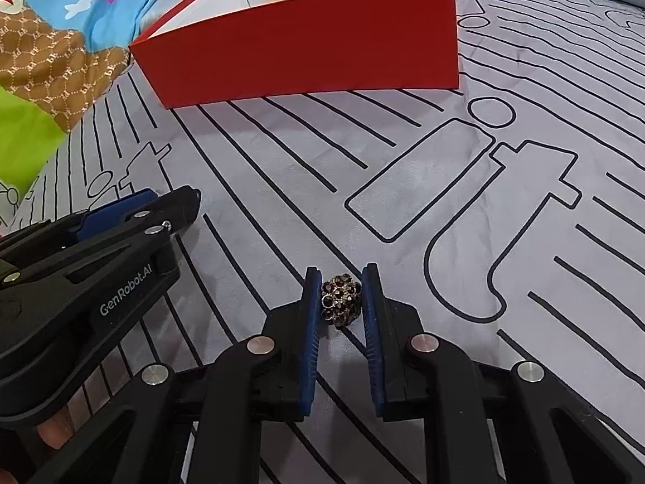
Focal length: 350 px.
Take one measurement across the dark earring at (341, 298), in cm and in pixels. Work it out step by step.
Actual size ~ 2.0 cm
Endpoints: (341, 274), (341, 328)
Size in pixels = 328 - 274 = 54 px
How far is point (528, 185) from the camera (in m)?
0.136
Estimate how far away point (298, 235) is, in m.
0.148
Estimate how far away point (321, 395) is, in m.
0.105
